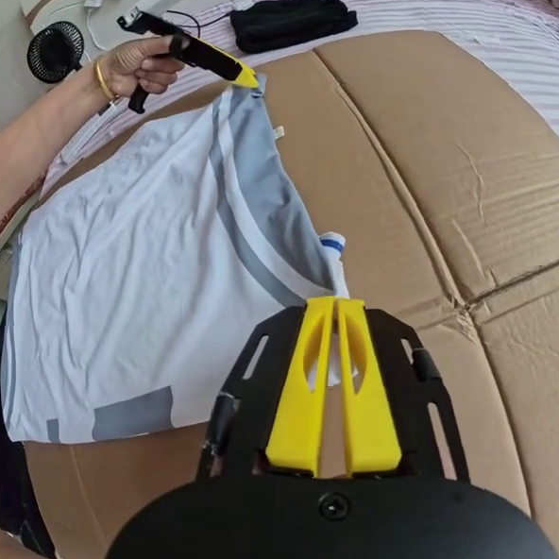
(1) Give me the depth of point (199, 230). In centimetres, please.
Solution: 29.2 centimetres
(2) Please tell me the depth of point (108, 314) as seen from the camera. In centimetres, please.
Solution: 29.0 centimetres
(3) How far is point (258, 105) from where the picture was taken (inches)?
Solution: 13.6 inches
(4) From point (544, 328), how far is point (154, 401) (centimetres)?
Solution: 38.6 centimetres
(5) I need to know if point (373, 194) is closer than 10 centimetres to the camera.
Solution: No
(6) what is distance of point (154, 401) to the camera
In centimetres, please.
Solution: 24.1 centimetres
